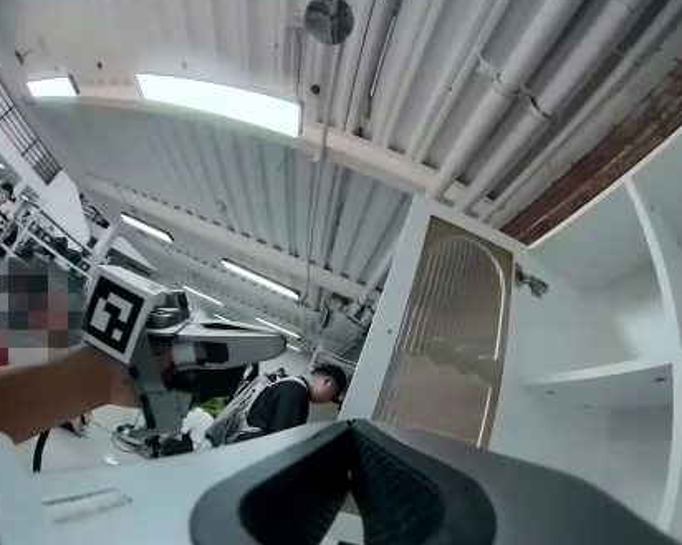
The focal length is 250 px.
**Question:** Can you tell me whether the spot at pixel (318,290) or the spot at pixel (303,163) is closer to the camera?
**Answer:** The spot at pixel (303,163) is nearer the lens.

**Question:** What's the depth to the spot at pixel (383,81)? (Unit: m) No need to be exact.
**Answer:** 1.3 meters, roughly.

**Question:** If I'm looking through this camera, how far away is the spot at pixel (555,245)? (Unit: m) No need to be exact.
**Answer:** Maybe 0.4 meters.

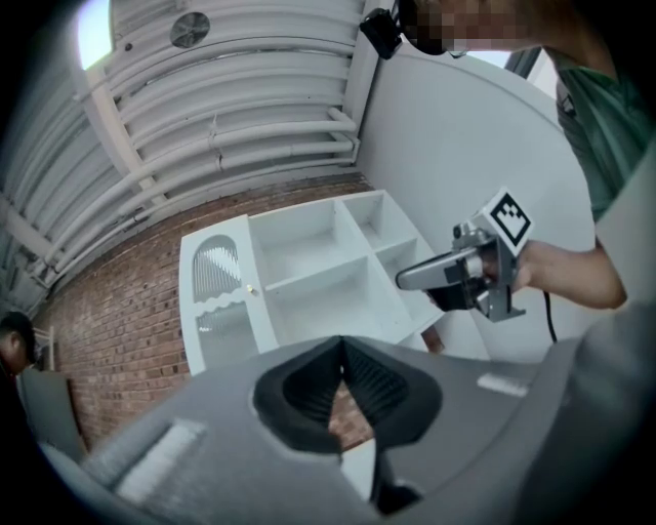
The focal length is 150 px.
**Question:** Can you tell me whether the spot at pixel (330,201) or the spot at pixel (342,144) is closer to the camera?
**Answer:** The spot at pixel (330,201) is nearer the lens.

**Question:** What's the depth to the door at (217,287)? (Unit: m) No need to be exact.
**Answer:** 0.5 meters, roughly.

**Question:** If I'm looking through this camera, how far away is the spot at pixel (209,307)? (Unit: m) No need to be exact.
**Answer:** Maybe 0.4 meters.

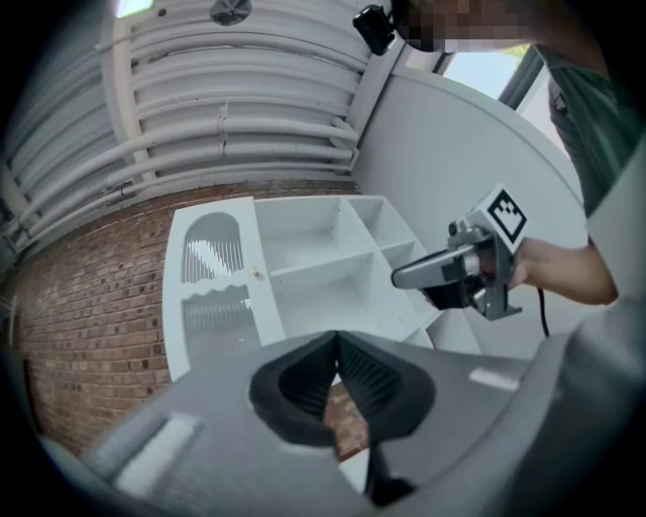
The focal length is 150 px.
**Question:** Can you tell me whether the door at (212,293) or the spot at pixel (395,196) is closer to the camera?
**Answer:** The door at (212,293) is nearer the lens.

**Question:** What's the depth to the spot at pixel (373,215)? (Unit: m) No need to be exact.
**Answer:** 0.9 meters, roughly.

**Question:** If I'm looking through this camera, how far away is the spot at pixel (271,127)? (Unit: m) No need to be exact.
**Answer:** Maybe 0.8 meters.

